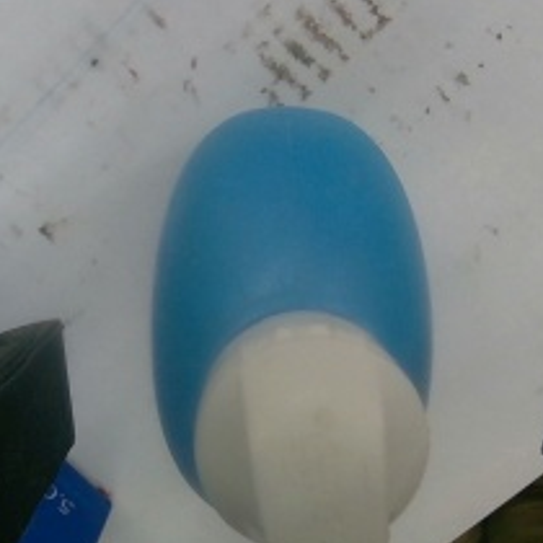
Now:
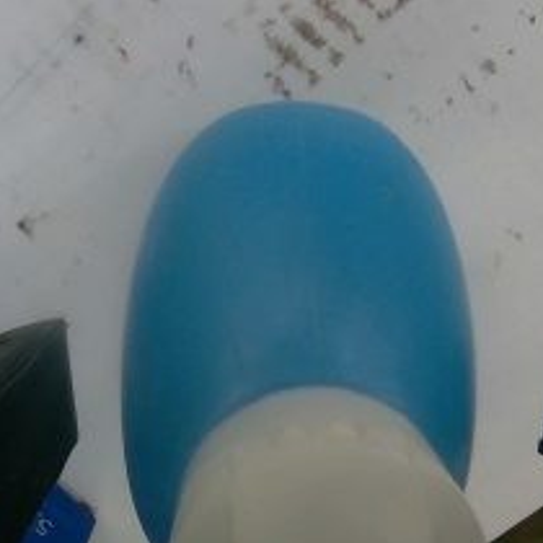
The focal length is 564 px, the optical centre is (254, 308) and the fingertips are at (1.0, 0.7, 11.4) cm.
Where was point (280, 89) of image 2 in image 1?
[275, 103]
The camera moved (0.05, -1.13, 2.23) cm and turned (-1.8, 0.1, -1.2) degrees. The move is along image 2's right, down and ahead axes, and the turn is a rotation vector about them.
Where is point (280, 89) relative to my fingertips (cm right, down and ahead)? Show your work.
Match in image 1: (275, 103)
Lens distortion: small
With the camera's turn undone = (275, 103) rotated by (1.8, -0.1, 1.2) degrees = (279, 83)
Parallax in y = 83 − 89 = -6 px, too small to triangulate
Depth by eye ≈ 21.9 cm
Right of the camera = (x − centre x) × depth ÷ focal length = (280 − 254) × 21.9 ÷ 564 = 1.0 cm
Down from the camera = (y − centre y) × depth ÷ focal length = (89 − 308) × 21.9 ÷ 564 = -8.5 cm
From the fingertips = (right, down, depth) − fingertips = (1.0, -8.5, 21.9) − (1.0, 0.7, 11.4) = (0.0, -9.2, 10.5) cm
Between the fingers? no
